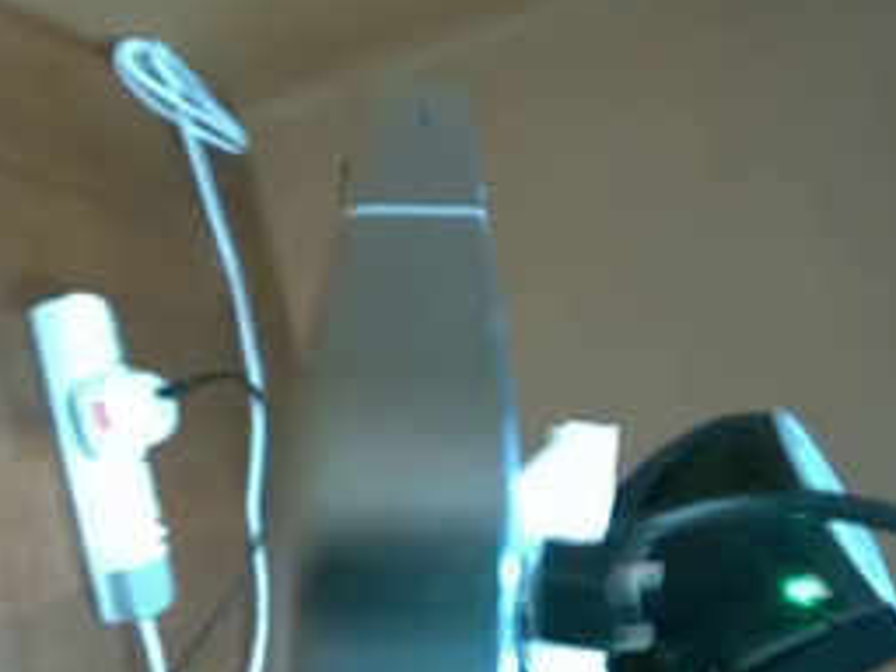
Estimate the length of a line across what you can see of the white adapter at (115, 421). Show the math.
Actual size ≈ 20.5 cm
Edge pixels: (85, 294), (161, 610)
Size in pixels = sqrt((161 - 85)^2 + (610 - 294)^2) = 325 px
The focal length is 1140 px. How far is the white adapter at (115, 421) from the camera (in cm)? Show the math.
Depth = focal length * actual size / size in pixels = 1140 * 20.5 / 325 = 71.9 cm
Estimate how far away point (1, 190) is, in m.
0.706
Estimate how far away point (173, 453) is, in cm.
81.4
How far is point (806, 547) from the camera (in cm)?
26.7
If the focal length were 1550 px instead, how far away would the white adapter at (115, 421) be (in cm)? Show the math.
Depth = focal length * actual size / size in pixels = 1550 * 20.5 / 325 = 97.8 cm
